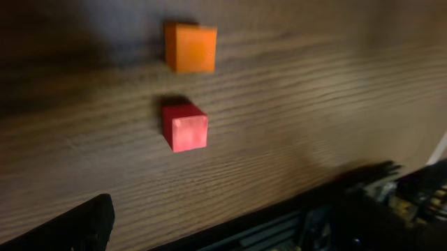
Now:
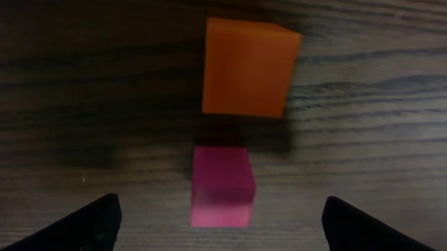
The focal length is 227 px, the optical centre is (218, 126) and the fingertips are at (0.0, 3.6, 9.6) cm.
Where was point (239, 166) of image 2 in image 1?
[193, 110]
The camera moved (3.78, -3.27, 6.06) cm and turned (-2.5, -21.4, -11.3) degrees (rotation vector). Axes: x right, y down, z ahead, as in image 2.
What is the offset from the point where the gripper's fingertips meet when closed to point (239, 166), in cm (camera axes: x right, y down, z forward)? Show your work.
Same point in image 1: (193, 110)
Lens distortion: small
Without the rotation = (193, 110) rotated by (2.5, 21.4, 11.3) degrees = (284, 103)
Shift in y = 103 - 166 = -63 px
Pixels from centre = 103 - 126 = -23 px
Depth = (focal length · move down - pixels from centre · move ahead) / shift = (227 · (-3.27) - (-23) · 6.06) / (-63) = (-742.29 - (-139.38)) / (-63) = -602.91 / (-63) = 9.6 cm
Right of the camera = (x - centre x) · depth / focal length = (239 - 218) · 9.6 / 227 = 0.9 cm
Down from the camera = (y - centre y) · depth / focal length = (166 - 126) · 9.6 / 227 = 1.7 cm
From the fingertips = (right, down, depth) - fingertips = (0.9, 1.7, 9.6) - (0.0, 3.6, 9.6) = (0.9, -1.9, 0.0) cm
Between the fingers? maybe
